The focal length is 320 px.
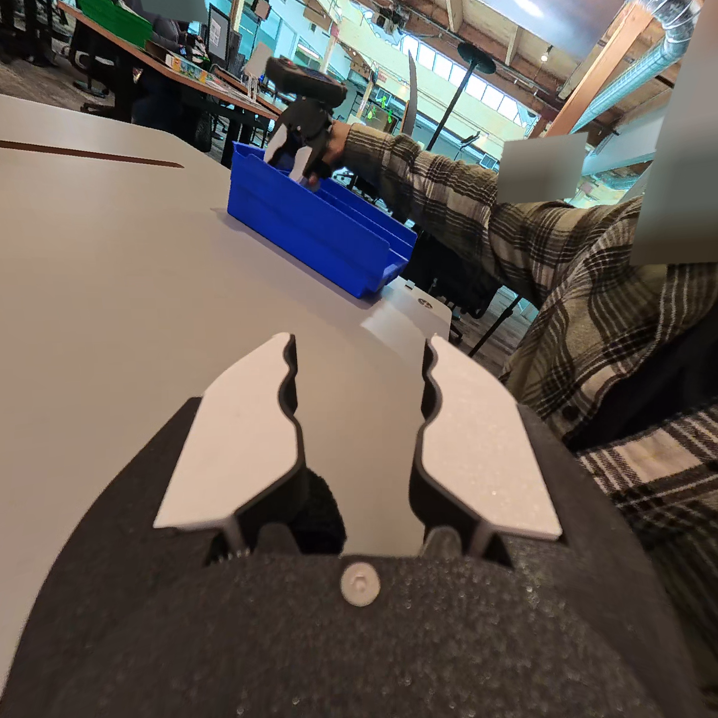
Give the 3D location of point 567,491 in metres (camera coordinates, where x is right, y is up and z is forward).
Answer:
(0.044, -0.028, 0.067)

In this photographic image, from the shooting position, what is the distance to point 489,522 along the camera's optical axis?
0.061m

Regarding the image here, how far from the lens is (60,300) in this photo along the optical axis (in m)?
0.248

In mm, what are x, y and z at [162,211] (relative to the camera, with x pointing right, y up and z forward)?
(-260, 195, 436)

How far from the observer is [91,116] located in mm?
584

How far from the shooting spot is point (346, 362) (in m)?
0.364

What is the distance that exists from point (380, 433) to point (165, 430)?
237 millimetres

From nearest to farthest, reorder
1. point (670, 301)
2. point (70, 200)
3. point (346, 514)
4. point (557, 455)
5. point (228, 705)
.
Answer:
1. point (228, 705)
2. point (557, 455)
3. point (346, 514)
4. point (670, 301)
5. point (70, 200)

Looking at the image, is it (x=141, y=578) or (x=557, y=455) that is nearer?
(x=141, y=578)

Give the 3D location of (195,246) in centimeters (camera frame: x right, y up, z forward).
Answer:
(-20.2, 13.9, 40.7)

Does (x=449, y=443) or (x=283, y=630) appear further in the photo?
(x=449, y=443)

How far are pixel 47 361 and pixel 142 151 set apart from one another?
1.786 ft

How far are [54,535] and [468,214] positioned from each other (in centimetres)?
55.9

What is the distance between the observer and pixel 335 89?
0.475 m

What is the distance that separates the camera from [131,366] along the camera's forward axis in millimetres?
234

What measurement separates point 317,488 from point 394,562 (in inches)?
7.39

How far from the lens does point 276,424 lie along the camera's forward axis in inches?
3.25

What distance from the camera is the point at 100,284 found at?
28.2 cm

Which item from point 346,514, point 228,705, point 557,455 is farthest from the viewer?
point 346,514

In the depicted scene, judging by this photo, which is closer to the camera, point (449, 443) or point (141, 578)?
point (141, 578)

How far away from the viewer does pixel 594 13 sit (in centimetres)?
292.9

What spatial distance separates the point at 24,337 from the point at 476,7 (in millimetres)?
7421

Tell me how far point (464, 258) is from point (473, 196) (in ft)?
0.317
